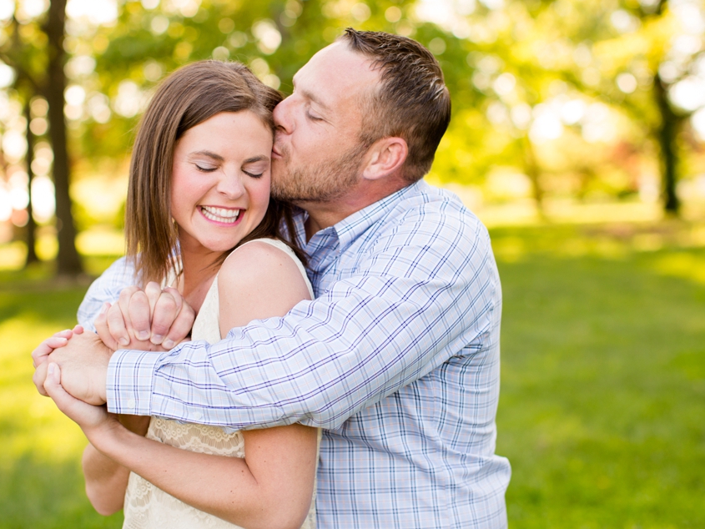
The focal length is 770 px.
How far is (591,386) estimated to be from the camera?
757 cm

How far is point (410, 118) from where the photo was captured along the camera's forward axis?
216 centimetres

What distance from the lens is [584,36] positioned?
2514 centimetres

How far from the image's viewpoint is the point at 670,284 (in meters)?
12.9

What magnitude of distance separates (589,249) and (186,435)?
17892 mm

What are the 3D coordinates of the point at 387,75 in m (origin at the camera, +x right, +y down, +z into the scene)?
(0.10, -0.52, 2.13)

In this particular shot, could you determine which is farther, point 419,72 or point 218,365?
point 419,72

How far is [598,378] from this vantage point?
7.82 m

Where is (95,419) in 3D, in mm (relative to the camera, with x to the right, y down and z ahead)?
(-598, 361, 1800)

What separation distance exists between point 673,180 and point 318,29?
49.1 ft

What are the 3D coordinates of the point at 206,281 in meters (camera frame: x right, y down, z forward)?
(-0.42, 0.05, 2.23)

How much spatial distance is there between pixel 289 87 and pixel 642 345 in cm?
684

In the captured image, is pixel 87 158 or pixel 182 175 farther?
pixel 87 158

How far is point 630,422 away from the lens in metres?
6.45

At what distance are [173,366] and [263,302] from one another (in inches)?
10.1

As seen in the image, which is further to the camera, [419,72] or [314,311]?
[419,72]

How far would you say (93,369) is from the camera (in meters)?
1.82

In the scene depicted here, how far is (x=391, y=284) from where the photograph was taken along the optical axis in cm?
173

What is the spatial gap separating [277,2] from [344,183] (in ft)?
40.3

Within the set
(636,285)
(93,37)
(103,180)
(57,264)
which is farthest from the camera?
(103,180)

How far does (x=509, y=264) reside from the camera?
17.2 metres

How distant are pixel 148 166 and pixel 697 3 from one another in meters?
23.7

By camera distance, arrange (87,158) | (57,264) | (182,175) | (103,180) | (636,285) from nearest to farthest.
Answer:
1. (182,175)
2. (636,285)
3. (57,264)
4. (87,158)
5. (103,180)
